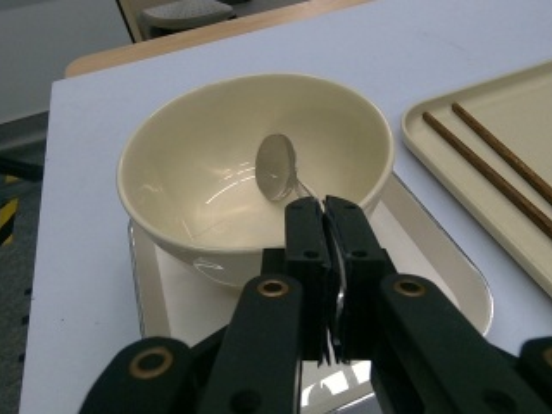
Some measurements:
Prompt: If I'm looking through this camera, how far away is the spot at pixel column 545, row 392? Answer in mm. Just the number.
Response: 52

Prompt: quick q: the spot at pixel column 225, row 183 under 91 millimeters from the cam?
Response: Nope.

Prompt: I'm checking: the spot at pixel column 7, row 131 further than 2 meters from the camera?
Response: Nope.

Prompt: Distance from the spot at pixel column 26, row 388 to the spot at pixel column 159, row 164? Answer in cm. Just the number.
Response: 12.0

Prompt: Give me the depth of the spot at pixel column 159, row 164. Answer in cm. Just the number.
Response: 18.8

